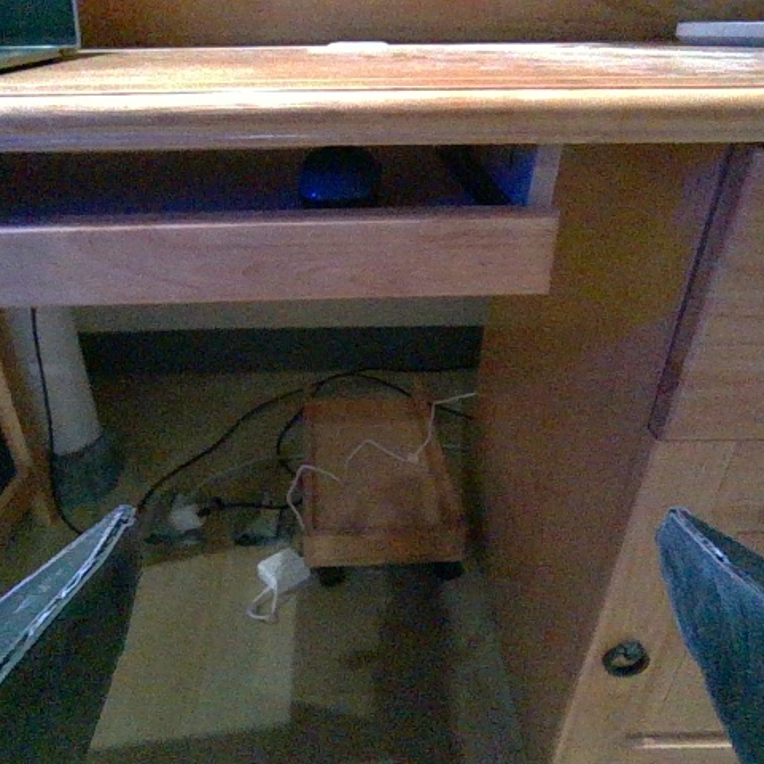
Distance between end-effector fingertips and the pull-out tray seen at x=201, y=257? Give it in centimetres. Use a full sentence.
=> The pull-out tray seen at x=201, y=257 lies roughly 27.4 centimetres from the fingertips.
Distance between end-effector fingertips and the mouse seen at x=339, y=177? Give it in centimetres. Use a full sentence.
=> The mouse seen at x=339, y=177 lies roughly 28.9 centimetres from the fingertips.
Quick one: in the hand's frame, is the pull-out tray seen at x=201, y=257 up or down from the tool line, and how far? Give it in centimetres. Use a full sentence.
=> The TCP, moving up or down in the gripper frame to center on the pull-out tray seen at x=201, y=257, needs to go 4.0 centimetres down.
